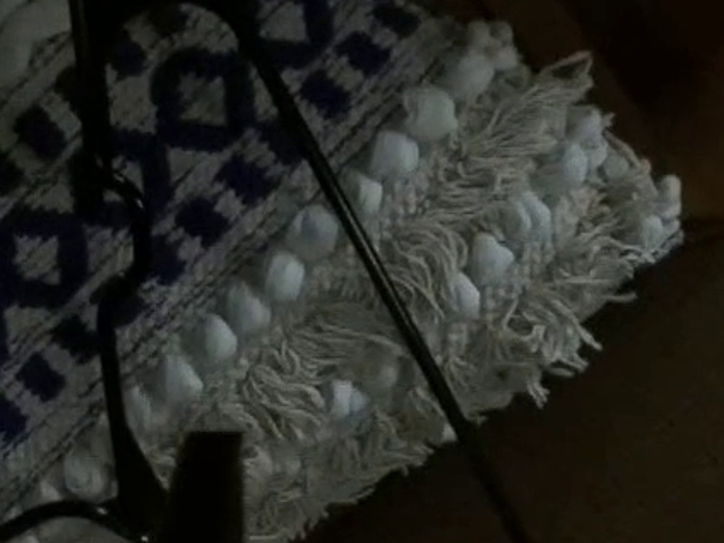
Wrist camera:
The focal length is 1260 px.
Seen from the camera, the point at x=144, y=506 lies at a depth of 0.470 m.
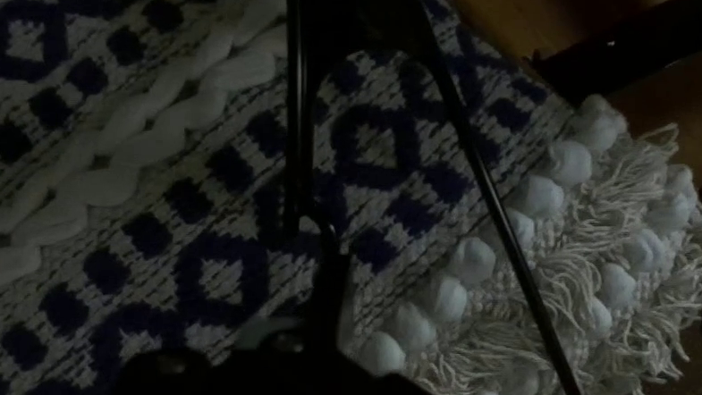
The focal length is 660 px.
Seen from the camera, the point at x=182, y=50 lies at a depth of 0.291 m.
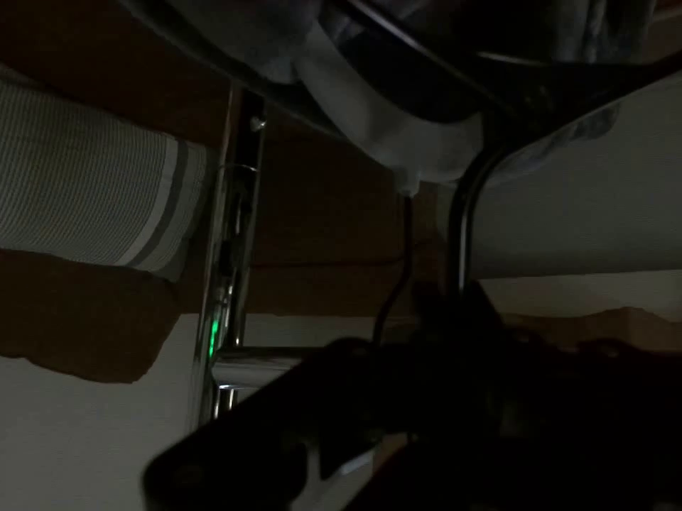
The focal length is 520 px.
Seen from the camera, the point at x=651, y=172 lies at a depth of 1.028 m.
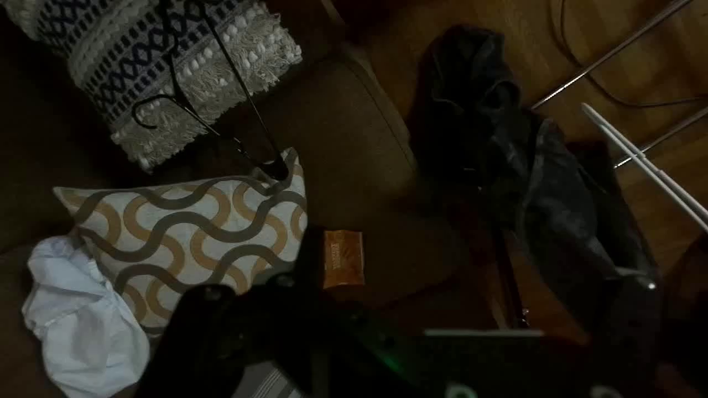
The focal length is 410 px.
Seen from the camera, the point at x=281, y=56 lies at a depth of 0.695 m.
